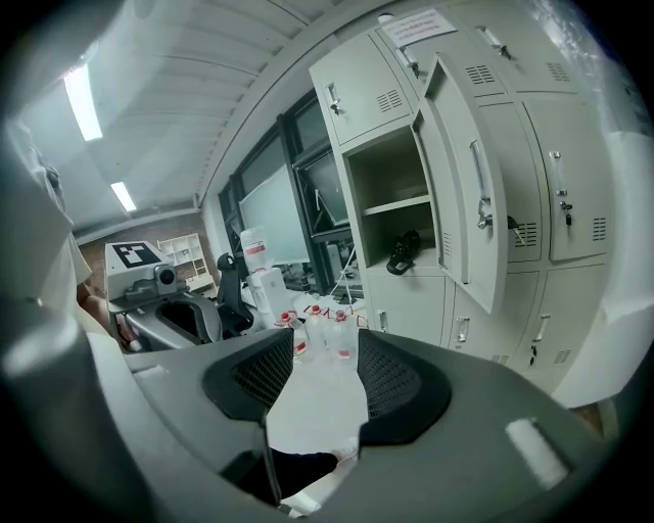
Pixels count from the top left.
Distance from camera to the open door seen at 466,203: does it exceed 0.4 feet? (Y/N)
Y
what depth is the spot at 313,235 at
approximately 5.5 feet
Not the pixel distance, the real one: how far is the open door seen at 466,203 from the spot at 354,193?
approximately 1.2 feet
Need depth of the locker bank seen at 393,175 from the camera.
approximately 2.3 feet
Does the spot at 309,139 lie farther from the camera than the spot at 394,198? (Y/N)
Y
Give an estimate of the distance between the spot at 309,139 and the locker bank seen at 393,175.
approximately 4.4 feet
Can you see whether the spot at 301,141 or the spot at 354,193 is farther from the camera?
the spot at 301,141
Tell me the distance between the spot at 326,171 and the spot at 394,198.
approximately 3.4 feet
